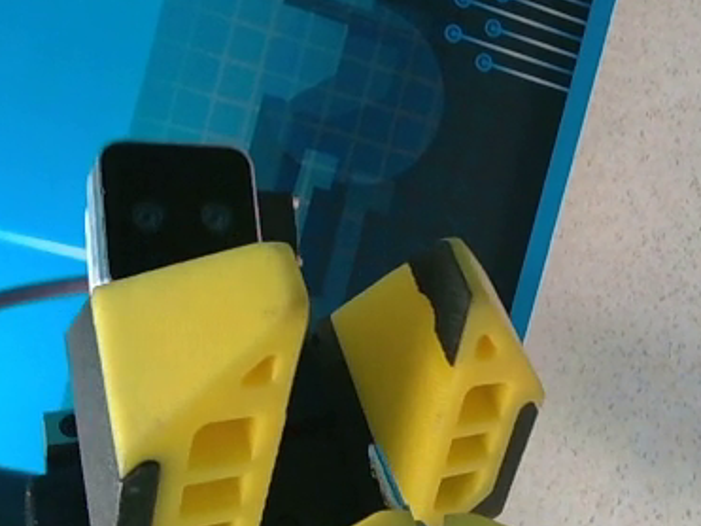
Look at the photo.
Find the distance between the key near (386, 475) and the camera. approx. 6.3 inches
Identify whichever of the spot at pixel (218, 233) and the spot at pixel (499, 97) lies farther from the camera. the spot at pixel (499, 97)
Find the depth of the spot at pixel (101, 82). approx. 28.1 inches
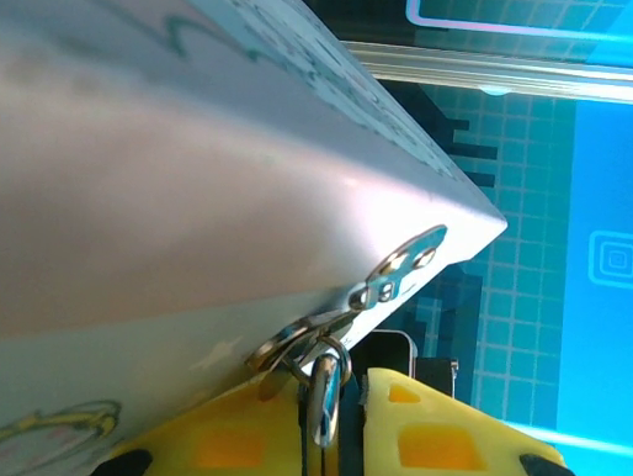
Find the distance between the metal shackle near (324, 401) and the camera. approx. 2.9 inches
Identify whichever of the spot at pixel (192, 405) and the spot at pixel (504, 280) lies farther from the camera. the spot at pixel (504, 280)
Find the depth of the spot at pixel (416, 405). approx. 3.0 inches
